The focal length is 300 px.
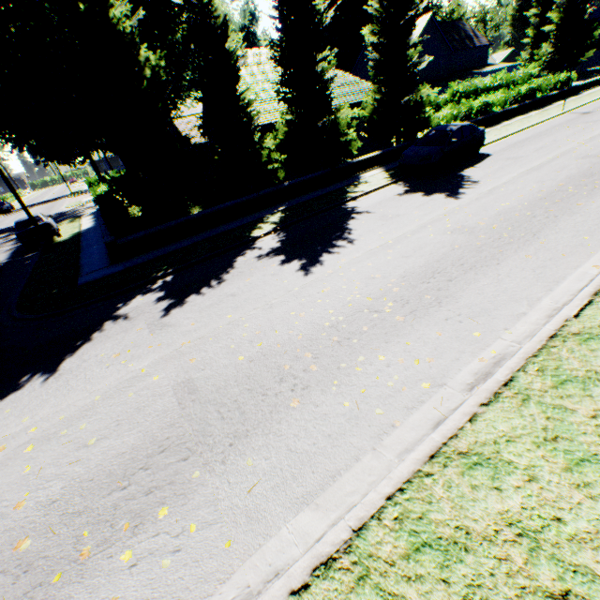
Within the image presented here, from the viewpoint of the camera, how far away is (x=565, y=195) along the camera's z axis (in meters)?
8.72

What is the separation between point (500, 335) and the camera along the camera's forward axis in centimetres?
468

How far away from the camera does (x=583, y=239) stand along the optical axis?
654cm

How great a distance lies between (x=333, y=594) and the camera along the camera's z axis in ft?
8.14

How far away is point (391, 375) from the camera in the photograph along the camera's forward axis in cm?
444

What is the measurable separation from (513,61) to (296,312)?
104 m

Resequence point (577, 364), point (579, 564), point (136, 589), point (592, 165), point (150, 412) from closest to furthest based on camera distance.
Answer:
point (579, 564), point (136, 589), point (577, 364), point (150, 412), point (592, 165)

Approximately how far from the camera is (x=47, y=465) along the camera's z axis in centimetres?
429

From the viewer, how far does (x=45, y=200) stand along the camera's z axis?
53375 mm

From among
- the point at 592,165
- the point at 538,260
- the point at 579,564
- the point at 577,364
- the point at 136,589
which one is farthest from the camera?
the point at 592,165

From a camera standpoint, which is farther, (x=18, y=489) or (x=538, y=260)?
(x=538, y=260)

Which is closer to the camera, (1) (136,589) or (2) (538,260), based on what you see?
(1) (136,589)

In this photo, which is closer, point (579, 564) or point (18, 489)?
point (579, 564)

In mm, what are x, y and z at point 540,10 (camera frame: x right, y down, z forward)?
(43435, -52240, 54188)

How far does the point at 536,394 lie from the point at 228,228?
11638 mm

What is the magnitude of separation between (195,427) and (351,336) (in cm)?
289

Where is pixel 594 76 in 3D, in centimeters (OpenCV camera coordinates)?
(3993, -3028, 4062)

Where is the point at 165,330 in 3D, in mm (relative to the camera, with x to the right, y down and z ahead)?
(-3060, 693, 6824)

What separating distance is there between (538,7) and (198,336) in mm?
84105

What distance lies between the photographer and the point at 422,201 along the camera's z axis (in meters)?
10.9

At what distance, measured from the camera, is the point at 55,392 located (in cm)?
568

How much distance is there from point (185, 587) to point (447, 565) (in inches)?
93.5

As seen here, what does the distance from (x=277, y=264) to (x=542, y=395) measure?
658cm
